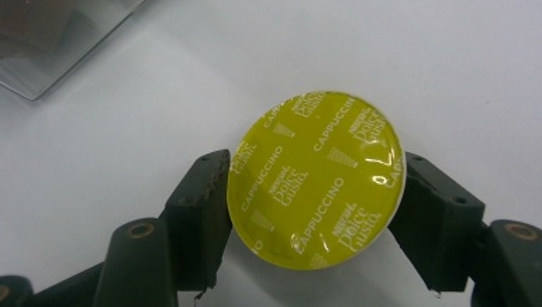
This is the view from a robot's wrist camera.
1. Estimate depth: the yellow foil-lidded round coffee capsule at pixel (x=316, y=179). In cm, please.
About 7.5 centimeters.
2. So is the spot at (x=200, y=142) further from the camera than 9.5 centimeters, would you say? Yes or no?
Yes.
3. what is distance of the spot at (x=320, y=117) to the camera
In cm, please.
About 8.1 centimeters.
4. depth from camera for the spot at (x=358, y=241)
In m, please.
About 0.069 meters.
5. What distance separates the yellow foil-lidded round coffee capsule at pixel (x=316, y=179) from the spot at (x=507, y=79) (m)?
About 0.125 meters.
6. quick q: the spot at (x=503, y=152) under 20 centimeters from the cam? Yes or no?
Yes.
